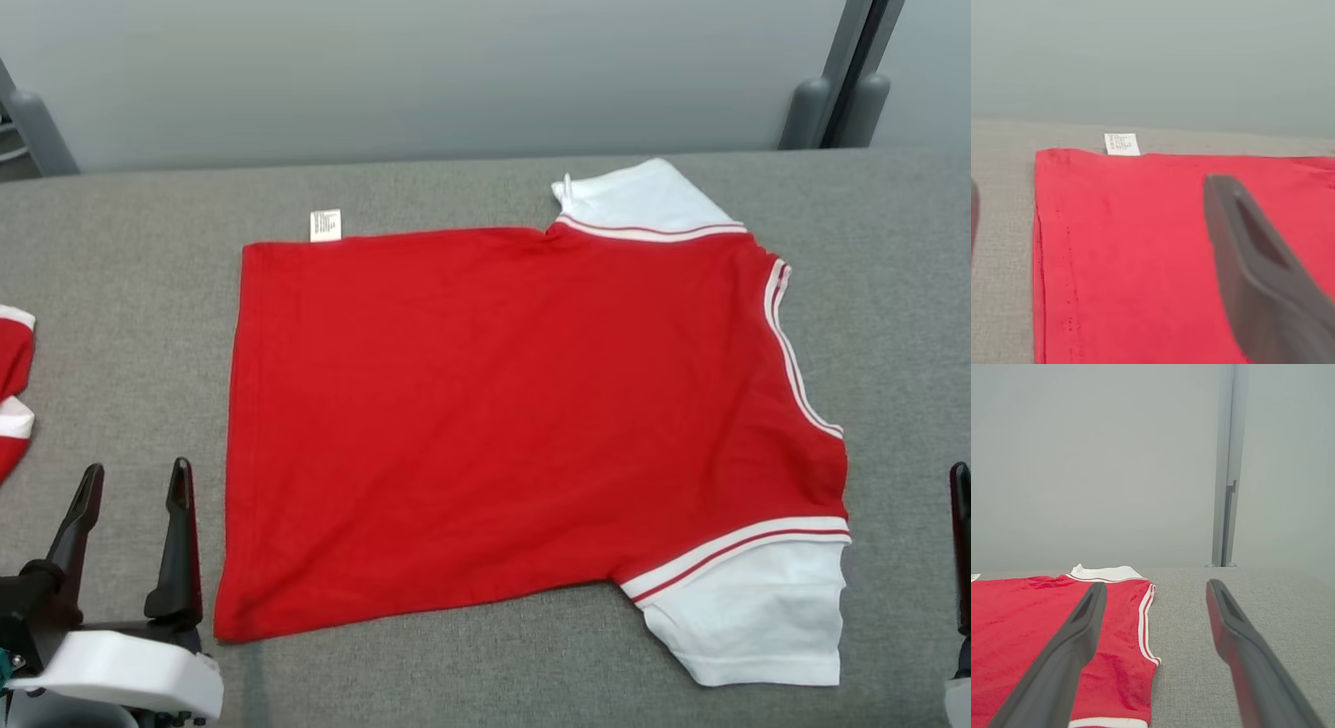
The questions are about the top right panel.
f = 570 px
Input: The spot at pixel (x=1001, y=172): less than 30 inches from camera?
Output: Yes
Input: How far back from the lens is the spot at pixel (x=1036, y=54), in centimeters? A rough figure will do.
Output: Approximately 77 centimeters
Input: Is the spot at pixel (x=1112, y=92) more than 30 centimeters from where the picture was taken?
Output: Yes
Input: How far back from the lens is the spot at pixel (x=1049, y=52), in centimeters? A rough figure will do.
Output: Approximately 77 centimeters
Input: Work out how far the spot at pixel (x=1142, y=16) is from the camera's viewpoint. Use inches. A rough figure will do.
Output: Approximately 30 inches
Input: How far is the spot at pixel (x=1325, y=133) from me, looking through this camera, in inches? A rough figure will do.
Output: Approximately 34 inches
